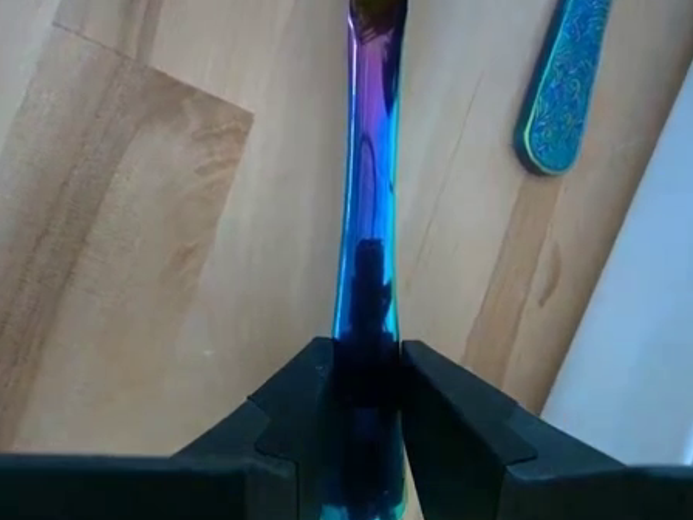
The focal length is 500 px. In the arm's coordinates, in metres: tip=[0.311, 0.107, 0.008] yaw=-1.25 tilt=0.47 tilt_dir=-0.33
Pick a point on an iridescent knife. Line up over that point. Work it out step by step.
Iridescent knife: pixel (365, 197)
Spot straight below the gripper: (366, 366)
Offset right in the image ≈ -0.003 m
Offset up in the image ≈ 0.037 m
Image right, in the arm's axes = (cos(yaw), sin(yaw)) = (cos(-1.25), sin(-1.25)) = (0.315, -0.949)
Image up, in the arm's axes = (-sin(yaw), cos(yaw)) = (0.949, 0.315)
Move = offset right × image right + offset up × image up = -0.003 × (0.315, -0.949) + 0.037 × (0.949, 0.315) = (0.034, 0.015) m
Target = tip + move = (0.311, 0.107) + (0.034, 0.015) = (0.345, 0.122) m
Distance to move = √(0.034² + 0.015²) = 0.037 m
Lined up to begin with (within 0.02 m)? 0.037 ≥ 0.02, so no
